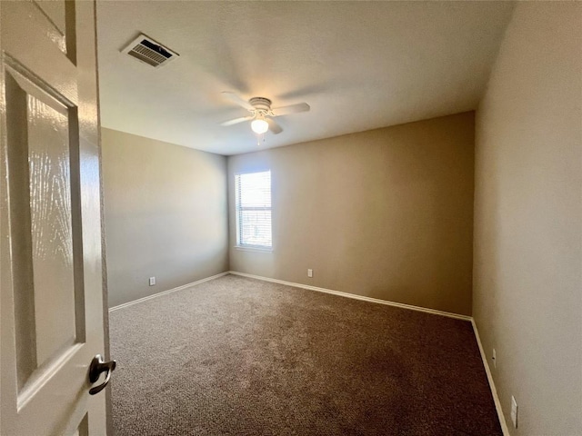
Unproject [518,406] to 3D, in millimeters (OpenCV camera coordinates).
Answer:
(1176, 974, 1245)

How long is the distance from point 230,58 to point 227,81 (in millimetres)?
313

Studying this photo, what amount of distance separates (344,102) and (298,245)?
7.82 feet

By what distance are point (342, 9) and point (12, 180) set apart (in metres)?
1.62

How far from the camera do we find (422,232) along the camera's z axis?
3.11 meters

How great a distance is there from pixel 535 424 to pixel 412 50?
85.9 inches

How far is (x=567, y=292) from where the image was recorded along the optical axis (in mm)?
801

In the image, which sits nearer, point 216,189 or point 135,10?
point 135,10

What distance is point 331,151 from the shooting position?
3.75 meters

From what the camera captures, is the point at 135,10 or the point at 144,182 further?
the point at 144,182

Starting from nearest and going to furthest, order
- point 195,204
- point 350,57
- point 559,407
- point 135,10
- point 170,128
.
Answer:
point 559,407 < point 135,10 < point 350,57 < point 170,128 < point 195,204

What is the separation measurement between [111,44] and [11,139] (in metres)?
1.66

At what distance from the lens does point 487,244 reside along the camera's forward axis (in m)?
2.03

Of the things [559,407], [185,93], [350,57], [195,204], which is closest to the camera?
[559,407]

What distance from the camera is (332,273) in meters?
3.83

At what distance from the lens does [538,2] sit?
1.03 meters

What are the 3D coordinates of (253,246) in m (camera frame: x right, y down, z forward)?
(-0.74, 0.57, 4.76)

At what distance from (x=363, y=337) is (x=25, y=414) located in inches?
102

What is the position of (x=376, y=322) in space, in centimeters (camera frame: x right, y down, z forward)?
(101, 123, 283)

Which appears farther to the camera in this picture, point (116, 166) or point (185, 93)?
point (116, 166)

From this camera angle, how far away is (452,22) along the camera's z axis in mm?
1445

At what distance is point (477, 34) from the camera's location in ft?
5.06

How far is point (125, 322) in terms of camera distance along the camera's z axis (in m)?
2.92
